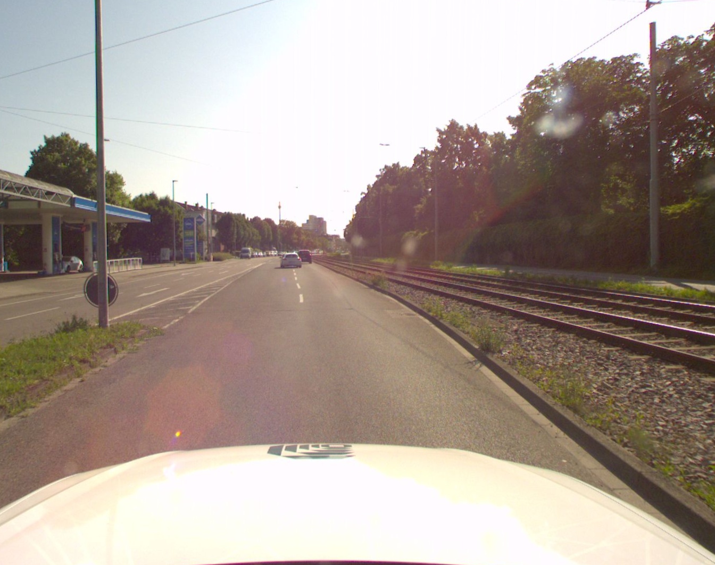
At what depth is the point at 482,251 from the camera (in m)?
43.2

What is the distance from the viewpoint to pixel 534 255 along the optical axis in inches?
1361

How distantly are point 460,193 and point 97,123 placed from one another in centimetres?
4899

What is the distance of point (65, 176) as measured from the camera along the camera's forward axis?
56719 millimetres

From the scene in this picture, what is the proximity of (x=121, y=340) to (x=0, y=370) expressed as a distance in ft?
8.29

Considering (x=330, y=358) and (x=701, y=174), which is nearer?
(x=330, y=358)

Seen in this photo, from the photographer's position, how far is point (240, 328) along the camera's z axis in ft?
32.8

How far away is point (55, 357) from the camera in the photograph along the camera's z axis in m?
6.51

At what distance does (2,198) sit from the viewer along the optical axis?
2797 cm

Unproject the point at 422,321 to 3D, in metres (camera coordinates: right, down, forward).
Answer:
(1.31, 0.78, 11.20)

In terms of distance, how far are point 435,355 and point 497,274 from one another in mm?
20378

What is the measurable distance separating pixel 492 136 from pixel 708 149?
2050 centimetres

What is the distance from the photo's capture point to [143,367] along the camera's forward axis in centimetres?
661

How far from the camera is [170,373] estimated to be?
6388mm

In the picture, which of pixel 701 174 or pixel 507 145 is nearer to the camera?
pixel 701 174

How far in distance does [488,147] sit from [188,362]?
4899cm

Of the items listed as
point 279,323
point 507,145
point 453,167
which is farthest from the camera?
point 453,167

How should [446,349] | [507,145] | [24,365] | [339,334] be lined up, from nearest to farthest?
[24,365]
[446,349]
[339,334]
[507,145]

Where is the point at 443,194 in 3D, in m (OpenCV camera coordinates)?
(8.76, -9.28, 55.55)

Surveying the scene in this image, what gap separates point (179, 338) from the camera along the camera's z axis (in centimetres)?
904

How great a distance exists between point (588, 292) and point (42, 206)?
107ft

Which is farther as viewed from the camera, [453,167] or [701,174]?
[453,167]

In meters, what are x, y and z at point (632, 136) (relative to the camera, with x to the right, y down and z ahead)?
(16.89, -9.03, 33.71)
